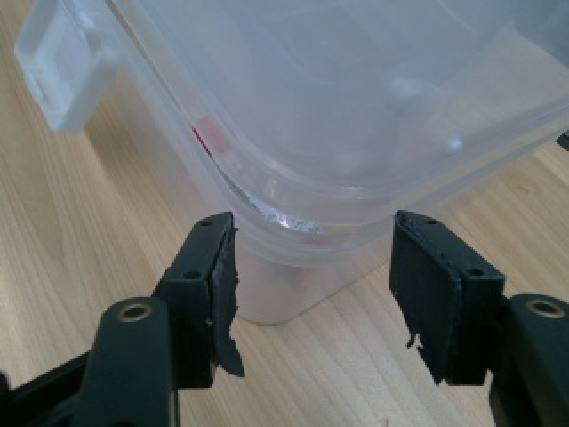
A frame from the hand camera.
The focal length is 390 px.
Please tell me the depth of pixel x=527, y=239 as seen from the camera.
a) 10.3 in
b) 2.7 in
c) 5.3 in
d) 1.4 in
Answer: a
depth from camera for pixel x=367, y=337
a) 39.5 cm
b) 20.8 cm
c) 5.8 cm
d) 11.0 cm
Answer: b
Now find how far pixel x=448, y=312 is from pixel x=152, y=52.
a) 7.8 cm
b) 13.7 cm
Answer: b
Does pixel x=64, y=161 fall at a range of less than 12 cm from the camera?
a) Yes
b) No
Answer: b
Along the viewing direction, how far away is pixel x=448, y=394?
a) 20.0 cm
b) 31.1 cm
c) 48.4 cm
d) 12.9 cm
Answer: a
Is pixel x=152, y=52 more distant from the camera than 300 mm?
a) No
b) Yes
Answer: a
